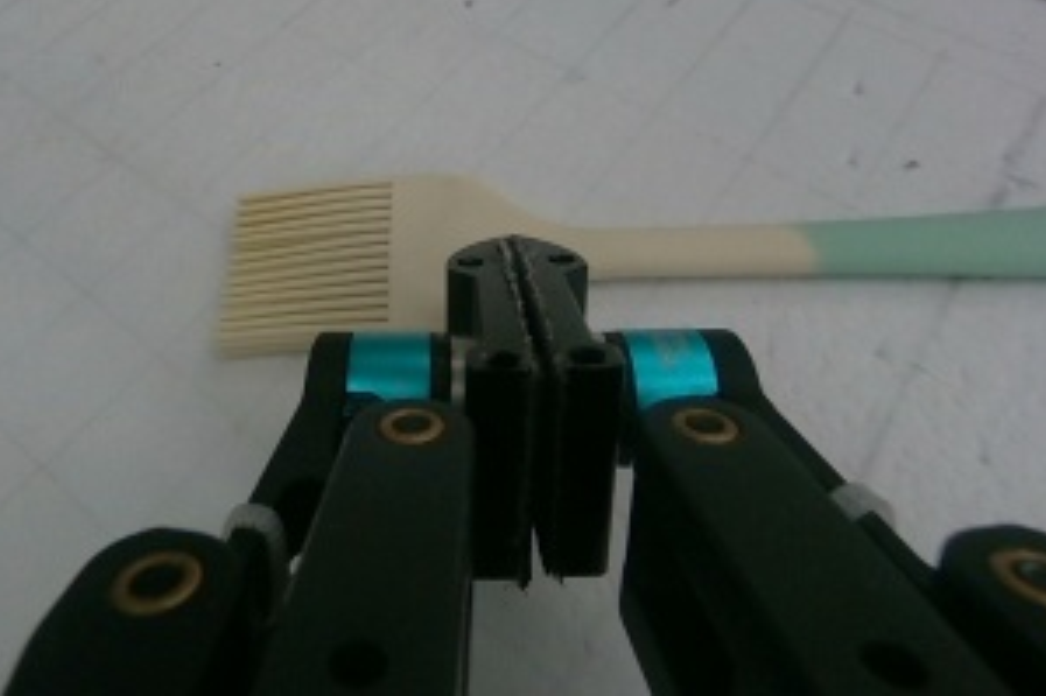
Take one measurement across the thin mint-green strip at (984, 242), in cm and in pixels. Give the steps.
True size ≈ 1.0 cm
Edges: (984, 215), (984, 274)
Size in the image = 274 - 215 = 59 px
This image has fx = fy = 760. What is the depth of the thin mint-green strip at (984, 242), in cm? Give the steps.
Distance = focal length × true size / size in the image = 760 × 1.0 / 59 = 12.9 cm
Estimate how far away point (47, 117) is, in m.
0.156
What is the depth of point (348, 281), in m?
0.132
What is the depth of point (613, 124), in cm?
14.9
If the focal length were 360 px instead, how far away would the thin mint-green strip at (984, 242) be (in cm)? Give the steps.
Distance = focal length × true size / size in the image = 360 × 1.0 / 59 = 6.1 cm
